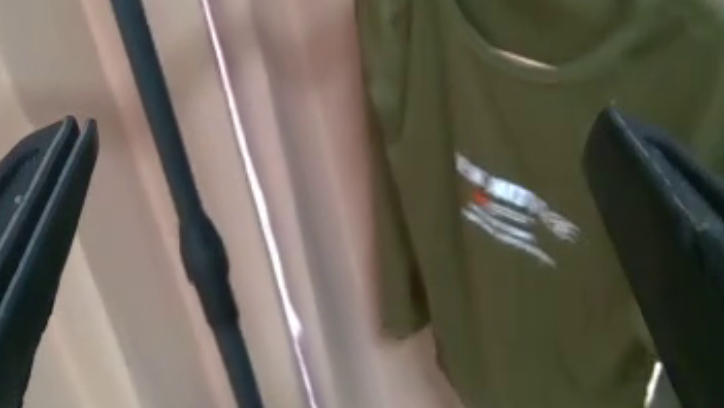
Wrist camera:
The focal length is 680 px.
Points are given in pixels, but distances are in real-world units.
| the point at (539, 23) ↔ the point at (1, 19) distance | 49.9 centimeters |
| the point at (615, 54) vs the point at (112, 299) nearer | the point at (615, 54) |
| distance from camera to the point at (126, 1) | 41.3 centimeters |
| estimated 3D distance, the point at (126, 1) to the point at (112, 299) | 49.4 centimeters |
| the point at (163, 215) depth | 79.3 centimeters |
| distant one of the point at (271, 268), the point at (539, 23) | the point at (271, 268) |
